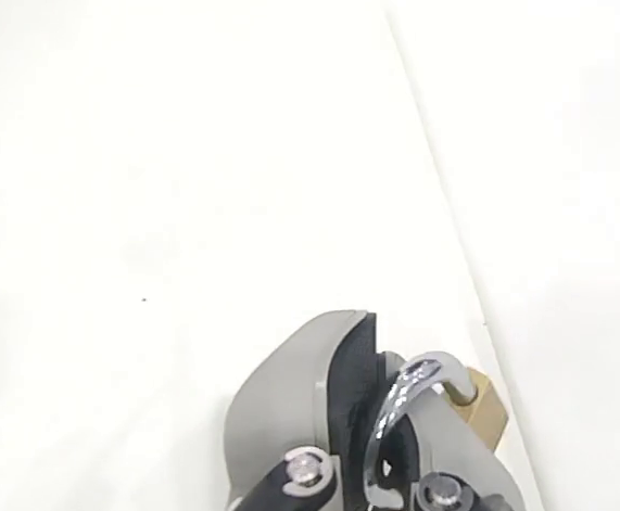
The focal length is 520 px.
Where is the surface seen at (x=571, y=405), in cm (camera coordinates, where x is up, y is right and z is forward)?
(-4.9, 8.7, 15.8)

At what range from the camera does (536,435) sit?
156 mm

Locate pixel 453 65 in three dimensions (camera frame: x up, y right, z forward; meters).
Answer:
(0.067, 0.051, 0.194)

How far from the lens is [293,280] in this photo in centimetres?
17.3

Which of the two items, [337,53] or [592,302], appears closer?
[592,302]

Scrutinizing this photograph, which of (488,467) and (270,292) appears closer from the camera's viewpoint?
(488,467)

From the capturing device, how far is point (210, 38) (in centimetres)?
19.7

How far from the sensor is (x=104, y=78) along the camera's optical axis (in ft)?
0.63

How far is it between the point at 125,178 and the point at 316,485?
0.13 meters

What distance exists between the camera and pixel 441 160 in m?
0.18

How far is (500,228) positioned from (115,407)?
0.14 metres

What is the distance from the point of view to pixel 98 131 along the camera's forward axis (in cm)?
18.8

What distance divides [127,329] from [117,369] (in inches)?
0.51

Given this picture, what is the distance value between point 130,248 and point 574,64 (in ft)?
0.56

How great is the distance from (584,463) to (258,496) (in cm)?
12.6

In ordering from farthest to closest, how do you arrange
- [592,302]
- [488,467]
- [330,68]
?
1. [330,68]
2. [592,302]
3. [488,467]

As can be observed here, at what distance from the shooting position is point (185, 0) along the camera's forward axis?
0.662ft

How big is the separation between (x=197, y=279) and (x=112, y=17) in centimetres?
9.5

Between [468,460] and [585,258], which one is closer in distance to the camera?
[468,460]

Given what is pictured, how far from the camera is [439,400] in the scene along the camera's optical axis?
0.11 meters

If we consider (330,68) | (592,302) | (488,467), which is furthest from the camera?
(330,68)

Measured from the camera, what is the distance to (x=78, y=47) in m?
0.20

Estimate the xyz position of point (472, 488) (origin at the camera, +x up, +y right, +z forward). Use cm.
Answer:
(-4.3, 3.0, 8.8)
